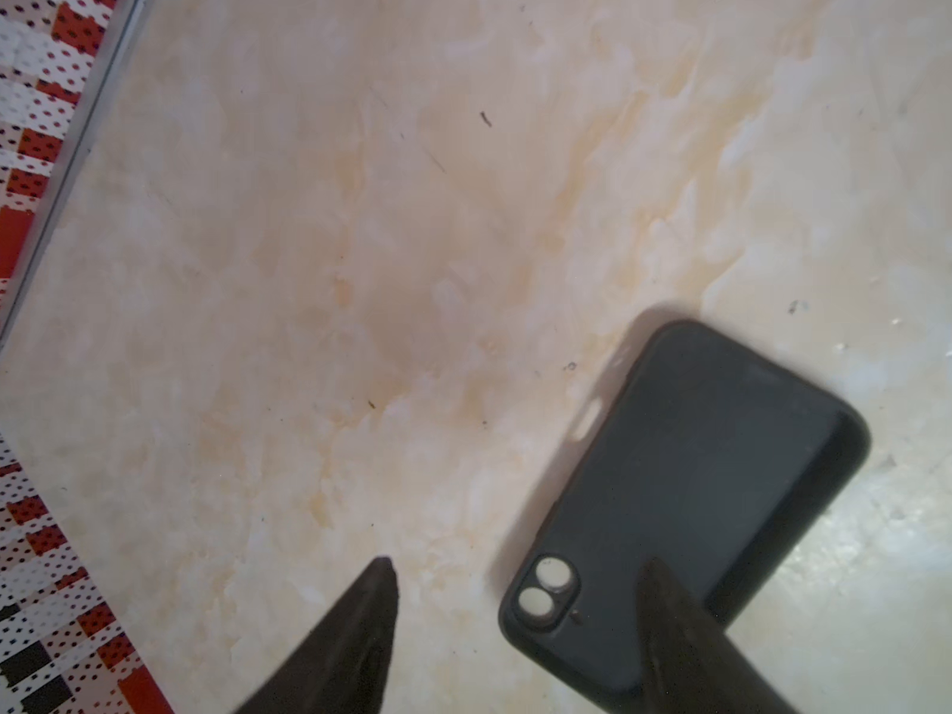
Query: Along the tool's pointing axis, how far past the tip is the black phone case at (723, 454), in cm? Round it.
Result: 5 centimetres from the fingertips.
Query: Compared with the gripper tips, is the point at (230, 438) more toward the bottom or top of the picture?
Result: The point at (230, 438) is closer to the top edge than the gripper tips.
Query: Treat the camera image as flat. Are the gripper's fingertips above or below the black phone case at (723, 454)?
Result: In the camera image, the gripper's fingertips are below the black phone case at (723, 454).
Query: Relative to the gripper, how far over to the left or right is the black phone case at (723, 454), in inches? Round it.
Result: 3 inches right, roughly.
